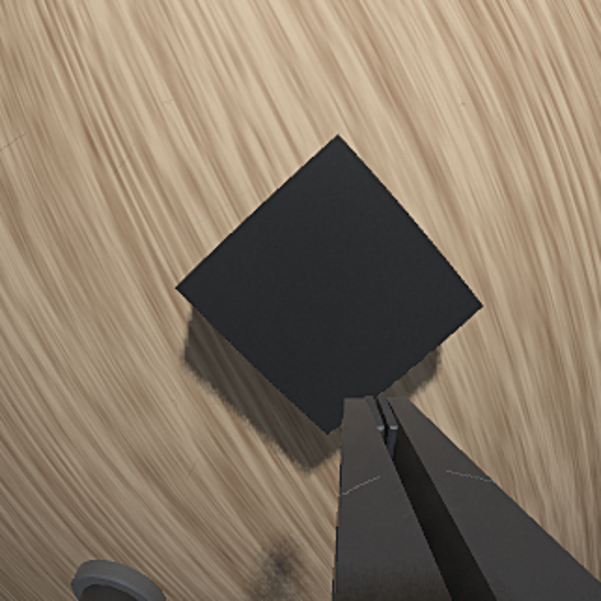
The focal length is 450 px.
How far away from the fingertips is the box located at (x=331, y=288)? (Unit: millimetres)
Close to 101mm.
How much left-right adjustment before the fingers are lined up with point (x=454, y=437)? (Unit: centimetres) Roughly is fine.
9cm to the right, more or less.
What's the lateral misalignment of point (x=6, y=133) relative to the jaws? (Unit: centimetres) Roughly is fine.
Estimate: 20cm to the left.
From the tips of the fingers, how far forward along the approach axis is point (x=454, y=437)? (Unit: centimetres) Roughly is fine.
Around 16cm forward.
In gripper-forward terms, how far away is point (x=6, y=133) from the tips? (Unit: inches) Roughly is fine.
6in more.
